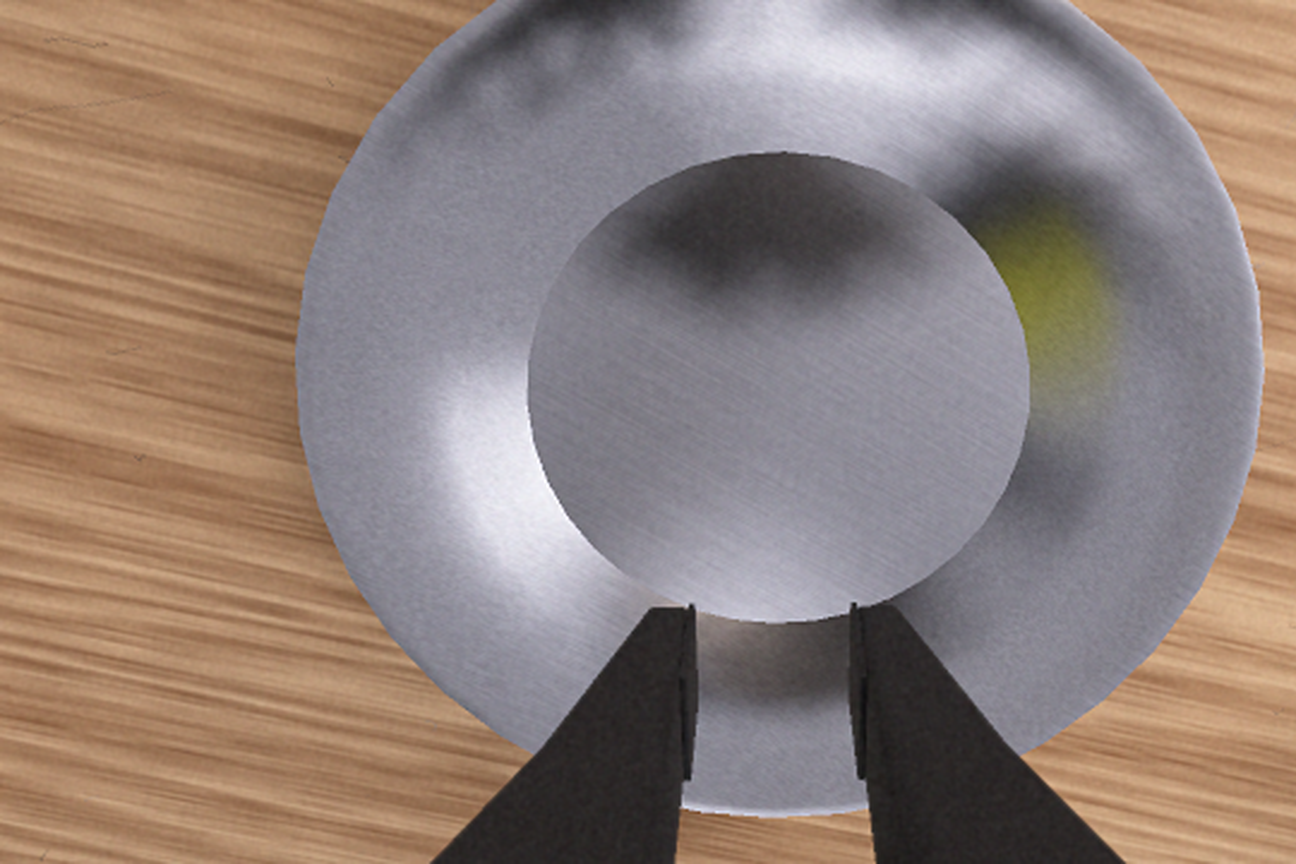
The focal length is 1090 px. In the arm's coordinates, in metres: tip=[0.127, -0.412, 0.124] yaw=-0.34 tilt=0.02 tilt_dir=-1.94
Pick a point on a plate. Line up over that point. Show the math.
Plate: pixel (778, 363)
Spot straight below the gripper: (771, 408)
Error right in the picture ≈ 0.002 m
Error up in the picture ≈ 0.009 m
Picture right, in the arm's axes = (cos(yaw), sin(yaw)) = (cos(-0.34), sin(-0.34)) = (0.943, -0.333)
Picture up, in the arm's axes = (-sin(yaw), cos(yaw)) = (0.333, 0.943)
Move = error right × picture right + error up × picture up = 0.002 × (0.943, -0.333) + 0.009 × (0.333, 0.943) = (0.005, 0.008) m
Target = tip + move = (0.127, -0.412) + (0.005, 0.008) = (0.132, -0.404) m
Length of the move = √(0.005² + 0.008²) = 0.009 m
Lined up already (within 0.02 m)? 0.009 < 0.02, so yes
